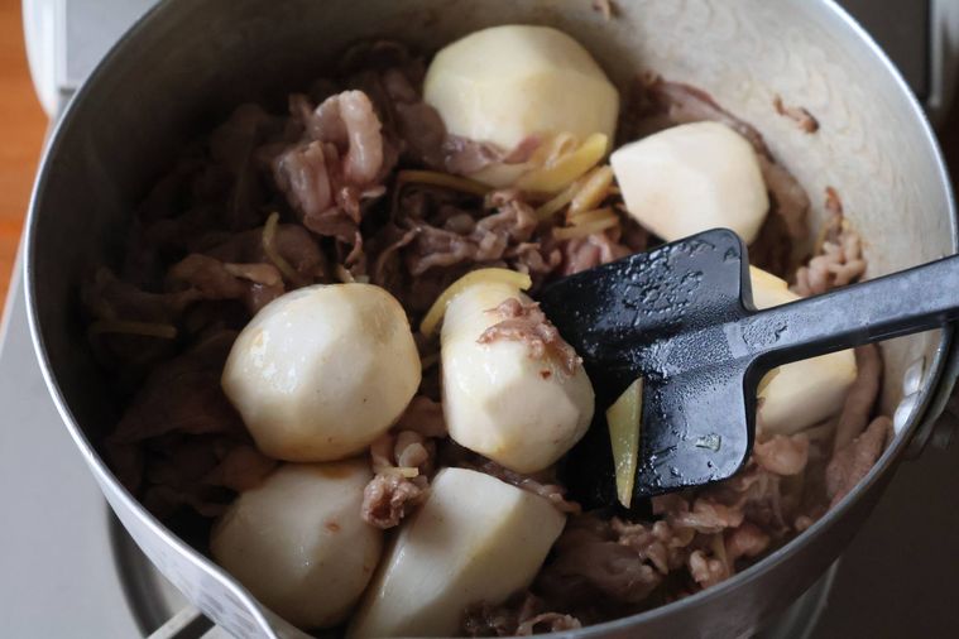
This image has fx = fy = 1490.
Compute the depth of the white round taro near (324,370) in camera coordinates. 0.367m
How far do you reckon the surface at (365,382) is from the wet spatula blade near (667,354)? 0.079m
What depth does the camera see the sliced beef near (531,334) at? 0.377m
